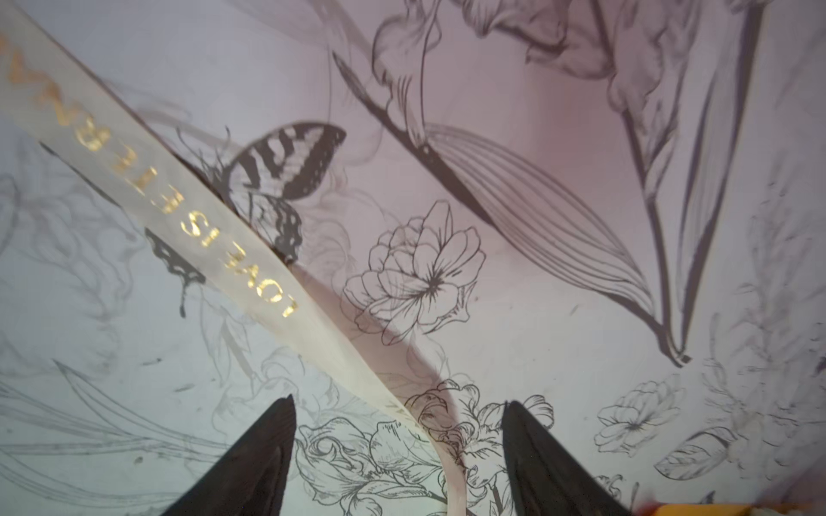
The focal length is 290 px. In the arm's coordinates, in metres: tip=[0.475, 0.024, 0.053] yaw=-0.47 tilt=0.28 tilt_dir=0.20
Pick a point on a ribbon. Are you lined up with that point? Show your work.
Ribbon: pixel (187, 201)
Going straight down, the gripper lands at: (373, 344)
Error right in the picture ≈ -0.063 m
Error up in the picture ≈ 0.062 m
Picture right, in the arm's axes = (cos(yaw), sin(yaw)) = (cos(-0.47), sin(-0.47)) = (0.892, -0.453)
Picture up, in the arm's axes = (-sin(yaw), cos(yaw)) = (0.453, 0.892)
Move = error right × picture right + error up × picture up = -0.063 × (0.892, -0.453) + 0.062 × (0.453, 0.892) = (-0.028, 0.084) m
Goal = tip + move = (0.475, 0.024) + (-0.028, 0.084) = (0.447, 0.108) m
Length of the move = √((-0.028)² + 0.084²) = 0.089 m
Lined up (within 0.02 m)? 0.089 ≥ 0.02, so no
